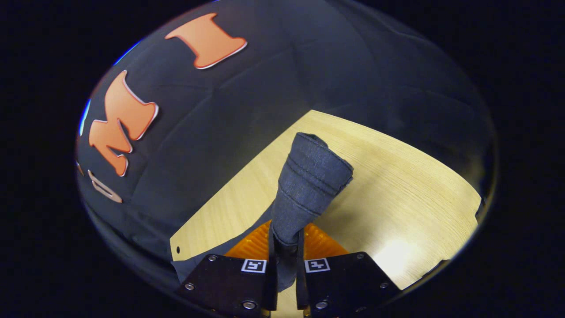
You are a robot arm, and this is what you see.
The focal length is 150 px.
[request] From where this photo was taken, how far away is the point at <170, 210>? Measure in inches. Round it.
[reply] The point at <170, 210> sits about 18 inches away.
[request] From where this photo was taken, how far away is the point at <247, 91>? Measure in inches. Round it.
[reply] The point at <247, 91> sits about 14 inches away.
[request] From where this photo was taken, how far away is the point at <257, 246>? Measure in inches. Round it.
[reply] The point at <257, 246> sits about 4 inches away.
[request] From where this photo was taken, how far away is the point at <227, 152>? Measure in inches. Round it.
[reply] The point at <227, 152> sits about 17 inches away.
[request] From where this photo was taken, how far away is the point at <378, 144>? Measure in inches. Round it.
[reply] The point at <378, 144> sits about 10 inches away.
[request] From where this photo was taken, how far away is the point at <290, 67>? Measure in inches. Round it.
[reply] The point at <290, 67> sits about 14 inches away.
